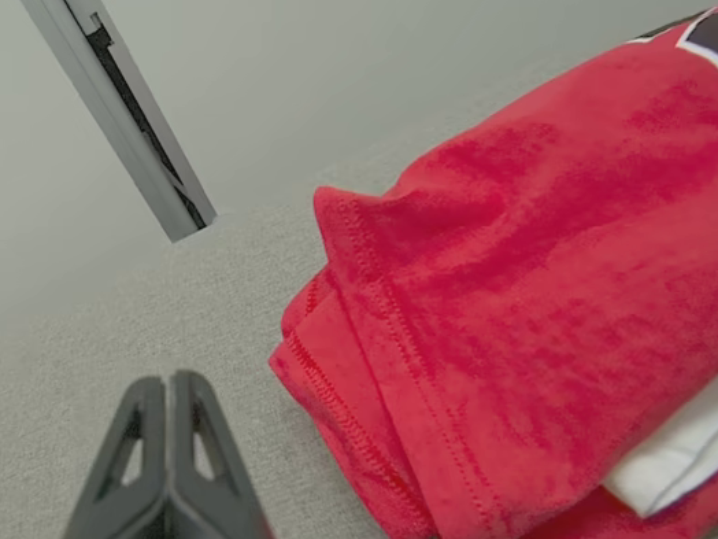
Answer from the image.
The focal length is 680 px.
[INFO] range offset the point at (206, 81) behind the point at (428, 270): 17.7 inches.
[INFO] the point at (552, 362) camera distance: 8.3 inches.
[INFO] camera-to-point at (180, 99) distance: 27.5 inches.
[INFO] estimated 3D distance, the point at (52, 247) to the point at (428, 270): 24.3 inches.
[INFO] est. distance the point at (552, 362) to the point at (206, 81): 22.6 inches.
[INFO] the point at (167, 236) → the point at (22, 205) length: 6.8 inches.
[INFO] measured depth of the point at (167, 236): 29.8 inches.
